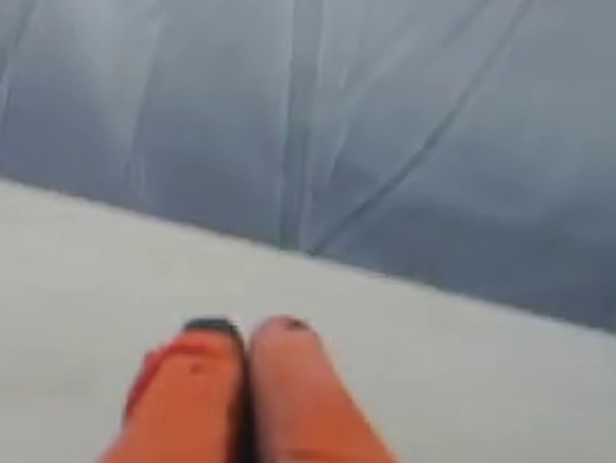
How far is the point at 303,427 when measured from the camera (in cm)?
9.4

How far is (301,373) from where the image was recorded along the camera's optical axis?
0.340 feet

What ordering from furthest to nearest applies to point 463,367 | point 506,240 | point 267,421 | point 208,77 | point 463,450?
point 506,240
point 208,77
point 463,367
point 463,450
point 267,421

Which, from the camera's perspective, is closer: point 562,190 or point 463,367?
point 463,367

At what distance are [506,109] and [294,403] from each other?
2.574 ft

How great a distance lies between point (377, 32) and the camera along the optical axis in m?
0.830

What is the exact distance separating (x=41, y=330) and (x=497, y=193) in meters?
0.428

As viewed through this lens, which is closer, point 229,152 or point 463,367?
point 463,367

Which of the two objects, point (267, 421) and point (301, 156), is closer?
point (267, 421)

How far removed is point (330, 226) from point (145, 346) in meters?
0.324

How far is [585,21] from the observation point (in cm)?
82.8

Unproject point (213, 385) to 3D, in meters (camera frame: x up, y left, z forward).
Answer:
(-0.014, 0.008, 0.101)

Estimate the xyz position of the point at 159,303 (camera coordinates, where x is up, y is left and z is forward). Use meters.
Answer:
(-0.042, 0.086, 0.649)

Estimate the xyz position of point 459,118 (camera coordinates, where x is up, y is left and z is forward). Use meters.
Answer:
(0.087, -0.117, 0.862)

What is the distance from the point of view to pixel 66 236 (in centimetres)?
68.6

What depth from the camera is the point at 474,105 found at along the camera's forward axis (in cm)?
85.7

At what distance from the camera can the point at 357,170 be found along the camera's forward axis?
0.881 meters

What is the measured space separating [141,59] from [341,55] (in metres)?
0.154

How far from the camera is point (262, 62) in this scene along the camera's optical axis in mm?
839

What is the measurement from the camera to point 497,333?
745mm

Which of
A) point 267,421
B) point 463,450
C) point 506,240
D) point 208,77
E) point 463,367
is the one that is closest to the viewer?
point 267,421

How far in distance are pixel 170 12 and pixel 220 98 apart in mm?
78

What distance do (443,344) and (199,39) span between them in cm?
29.5
